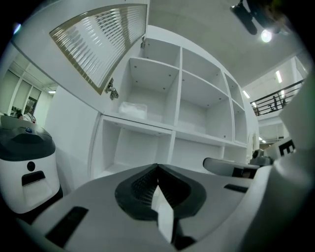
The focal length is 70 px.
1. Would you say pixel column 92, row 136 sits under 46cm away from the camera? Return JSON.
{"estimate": true}
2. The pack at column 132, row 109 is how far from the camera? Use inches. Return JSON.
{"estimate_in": 10.4}
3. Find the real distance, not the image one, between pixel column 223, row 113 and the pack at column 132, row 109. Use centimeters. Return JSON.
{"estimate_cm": 59.1}
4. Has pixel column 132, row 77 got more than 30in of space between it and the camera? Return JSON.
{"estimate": false}
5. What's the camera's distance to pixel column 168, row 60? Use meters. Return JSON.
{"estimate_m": 0.529}
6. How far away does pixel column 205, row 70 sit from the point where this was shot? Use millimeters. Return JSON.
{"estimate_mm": 527}
